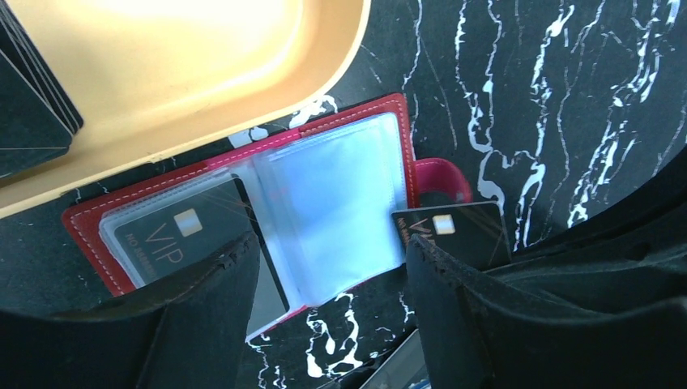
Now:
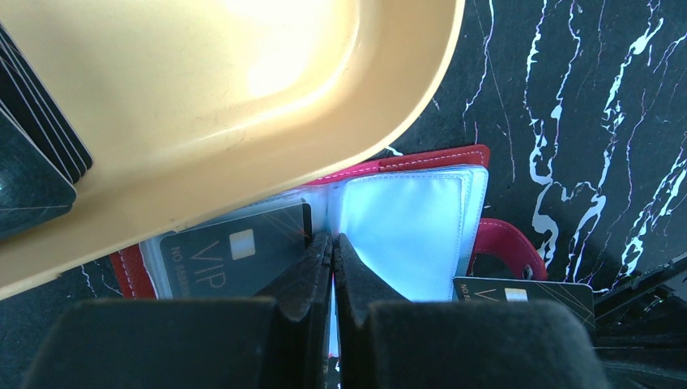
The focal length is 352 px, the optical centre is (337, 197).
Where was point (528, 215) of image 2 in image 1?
[473, 181]
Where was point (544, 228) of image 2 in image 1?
[489, 193]
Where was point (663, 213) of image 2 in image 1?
[602, 182]
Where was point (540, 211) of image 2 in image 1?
[484, 177]
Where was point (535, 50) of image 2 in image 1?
[461, 32]
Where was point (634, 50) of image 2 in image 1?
[551, 33]
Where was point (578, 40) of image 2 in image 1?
[499, 23]
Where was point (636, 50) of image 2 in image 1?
[553, 33]
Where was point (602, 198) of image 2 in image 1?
[541, 166]
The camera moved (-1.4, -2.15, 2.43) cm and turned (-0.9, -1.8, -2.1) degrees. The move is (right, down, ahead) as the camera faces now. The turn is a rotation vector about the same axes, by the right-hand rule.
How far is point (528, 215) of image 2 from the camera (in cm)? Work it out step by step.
Same point in image 1: (473, 181)
Lens distortion: small
Corrected for the turn = (473, 181) rotated by (0.9, 1.8, 2.1) degrees = (487, 180)
Shift in x = 487 - 528 = -41 px
Pixels from centre = 487 - 337 = 150 px
Depth = (focal length * move right - pixels from centre * move ahead) / shift = (352 * (-1.4) - 150 * 2.43) / (-41) = (-492.8 - 364.5) / (-41) = -857.3 / (-41) = 20.9 cm
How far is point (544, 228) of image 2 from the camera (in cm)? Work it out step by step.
Same point in image 1: (489, 193)
Lens distortion: small
Corrected for the turn = (489, 193) rotated by (0.9, 1.8, 2.1) degrees = (502, 193)
Shift in x = 502 - 544 = -42 px
Pixels from centre = 502 - 337 = 165 px
Depth = (focal length * move right - pixels from centre * move ahead) / shift = (352 * (-1.4) - 165 * 2.43) / (-42) = (-492.8 - 400.95) / (-42) = -893.75 / (-42) = 21.3 cm
